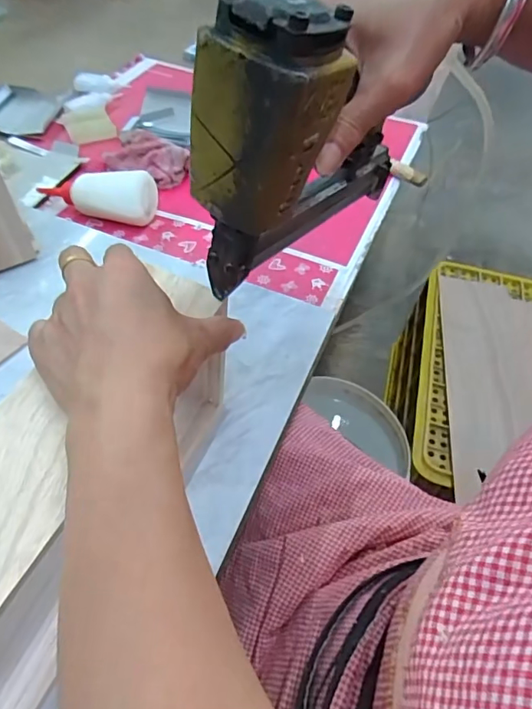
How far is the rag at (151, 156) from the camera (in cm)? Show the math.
Edges: (106, 153), (182, 181)
Physical span: about 11.6 cm
Span in the image = sqrt((182 - 106)^2 + (181 - 153)^2) = 81 px
Focal length: about 500 px
Depth = focal length * physical span / span in the image = 500 * 11.6 / 81 = 71.6 cm
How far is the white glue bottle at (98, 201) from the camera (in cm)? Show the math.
Edges: (39, 191), (158, 191)
Physical span: about 15.1 cm
Span in the image = 158 - 39 = 119 px
Depth = focal length * physical span / span in the image = 500 * 15.1 / 119 = 63.4 cm
